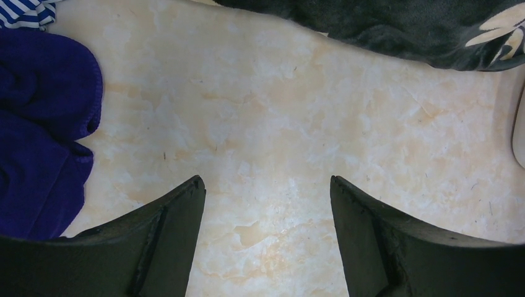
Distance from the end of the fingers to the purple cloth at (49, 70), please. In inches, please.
9.5 inches
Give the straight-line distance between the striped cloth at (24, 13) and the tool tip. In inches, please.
10.0 inches
